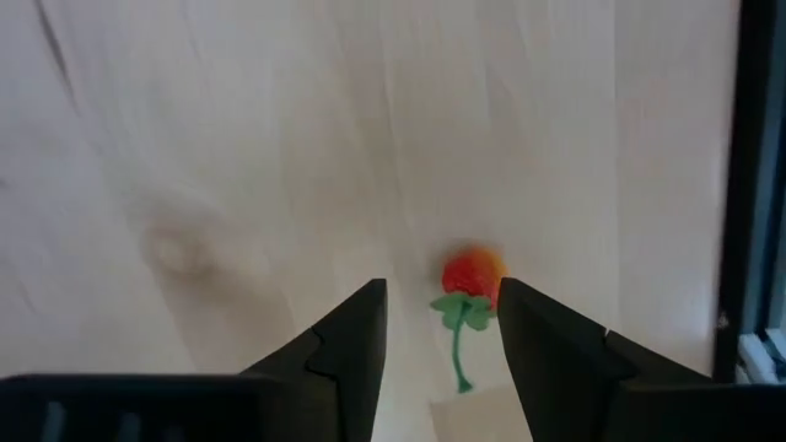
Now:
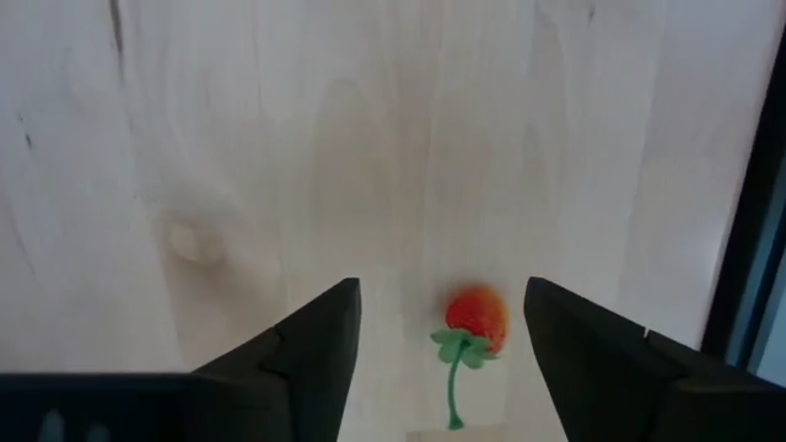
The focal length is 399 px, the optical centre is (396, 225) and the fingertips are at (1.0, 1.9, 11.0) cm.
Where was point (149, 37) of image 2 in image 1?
[89, 57]
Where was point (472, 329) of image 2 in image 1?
[468, 290]
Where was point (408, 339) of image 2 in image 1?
[409, 311]
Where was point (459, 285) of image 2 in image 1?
[452, 249]
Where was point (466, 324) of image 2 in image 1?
[461, 286]
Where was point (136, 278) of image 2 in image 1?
[135, 298]
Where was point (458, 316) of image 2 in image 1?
[453, 280]
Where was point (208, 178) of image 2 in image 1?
[181, 188]
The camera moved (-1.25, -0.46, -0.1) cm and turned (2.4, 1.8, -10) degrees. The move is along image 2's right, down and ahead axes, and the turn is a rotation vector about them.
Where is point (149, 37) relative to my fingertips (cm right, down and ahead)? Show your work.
Match in image 1: (89, 57)
Lens distortion: small
Without the rotation = (89, 57) rotated by (-2.4, -1.8, 10) degrees = (108, 21)
Parallax in x = 108 − 149 = -41 px
Pixels from centre = 108 − 396 = -288 px
Depth = (focal length × move right − pixels from centre × move ahead) / parallax = (399 × (-1.25) − (-288) × (-0.1)) / (-41) = (-498.75 − 28.8) / (-41) = -527.55 / (-41) = 12.9 cm
Right of the camera ≈ -8.1 cm
Down from the camera ≈ -6.2 cm
From the fingertips = (right, down, depth) − fingertips = (-8.1, -6.2, 12.9) − (1.0, 1.9, 11.0) = (-9.1, -8.1, 1.9) cm
Would closing now pinch that exact spot? no
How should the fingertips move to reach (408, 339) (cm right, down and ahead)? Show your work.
Match in image 1: (409, 311)
Lens distortion: small
Without the rotation = (409, 311) rotated by (-2.4, -1.8, 10) degrees = (380, 328)
Parallax in x = 380 − 408 = -28 px
Pixels from centre = 380 − 396 = -16 px
Depth = (focal length × move right − pixels from centre × move ahead) / parallax = (399 × (-1.25) − (-16) × (-0.1)) / (-28) = (-498.75 − 1.6) / (-28) = -500.35 / (-28) = 17.9 cm
Right of the camera = (x − centre x) × depth / focal length = (408 − 396) × 17.9 / 399 = 0.5 cm
Down from the camera = (y − centre y) × depth / focal length = (339 − 225) × 17.9 / 399 = 5.1 cm
From the fingertips = (right, down, depth) − fingertips = (0.5, 5.1, 17.9) − (1.0, 1.9, 11.0) = (-0.5, 3.2, 6.9) cm
Would closing now pinch that exact spot? no
